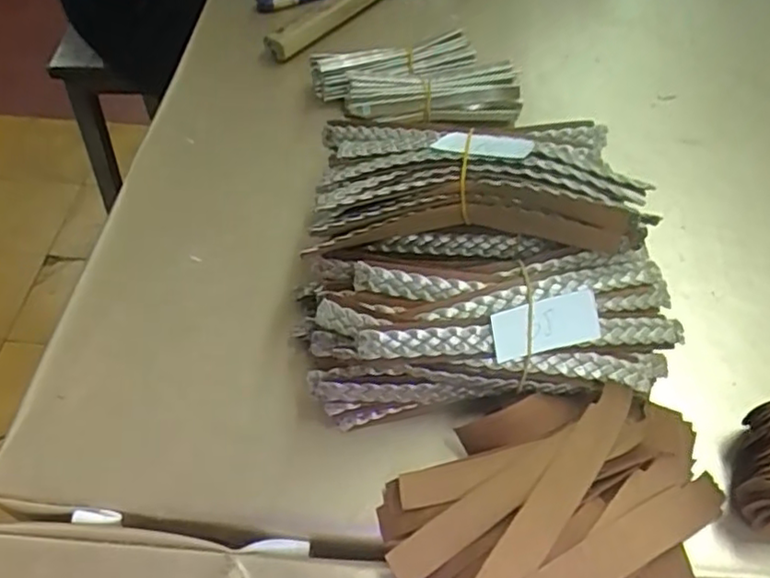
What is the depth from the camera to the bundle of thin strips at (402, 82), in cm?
47.1
